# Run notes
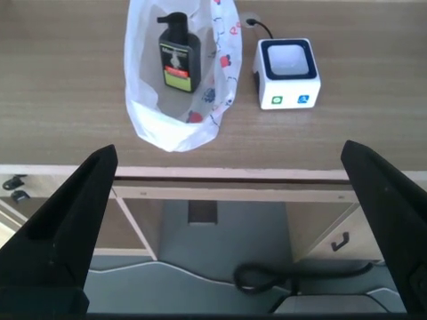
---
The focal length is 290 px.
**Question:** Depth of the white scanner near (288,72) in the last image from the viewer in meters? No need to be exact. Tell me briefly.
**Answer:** I'd estimate 0.49 m.

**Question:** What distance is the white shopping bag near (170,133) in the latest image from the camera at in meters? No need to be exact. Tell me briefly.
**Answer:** Around 0.39 m.

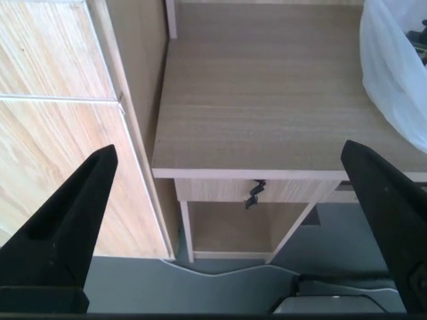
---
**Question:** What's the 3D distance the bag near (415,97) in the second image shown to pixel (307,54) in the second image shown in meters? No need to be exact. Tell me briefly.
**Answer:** Approximately 0.24 m.

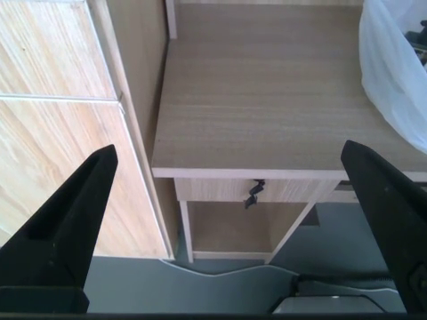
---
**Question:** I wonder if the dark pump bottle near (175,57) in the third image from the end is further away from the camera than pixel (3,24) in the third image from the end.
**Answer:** No

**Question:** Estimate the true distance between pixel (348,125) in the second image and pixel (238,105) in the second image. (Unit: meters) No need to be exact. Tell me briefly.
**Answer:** Best guess: 0.19 m.

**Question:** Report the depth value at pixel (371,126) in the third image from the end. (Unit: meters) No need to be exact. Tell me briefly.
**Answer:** Depth: 0.50 m.

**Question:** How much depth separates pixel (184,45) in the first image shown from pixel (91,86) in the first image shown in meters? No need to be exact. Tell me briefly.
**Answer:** It's 0.08 m deeper.

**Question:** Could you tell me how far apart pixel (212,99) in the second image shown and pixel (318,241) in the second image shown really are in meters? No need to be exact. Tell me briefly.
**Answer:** I'd say 0.83 m.

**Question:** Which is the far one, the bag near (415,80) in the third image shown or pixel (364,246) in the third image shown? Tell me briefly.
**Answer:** Pixel (364,246) in the third image shown is the farther one.

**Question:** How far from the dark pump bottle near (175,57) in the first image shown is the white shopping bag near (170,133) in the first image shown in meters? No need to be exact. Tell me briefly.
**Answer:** The distance is about 0.15 m.

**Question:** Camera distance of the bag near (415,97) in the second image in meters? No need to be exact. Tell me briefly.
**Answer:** 0.44 m.

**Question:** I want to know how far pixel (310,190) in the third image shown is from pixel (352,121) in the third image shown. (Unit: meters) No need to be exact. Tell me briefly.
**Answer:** Around 0.14 m, point to point.

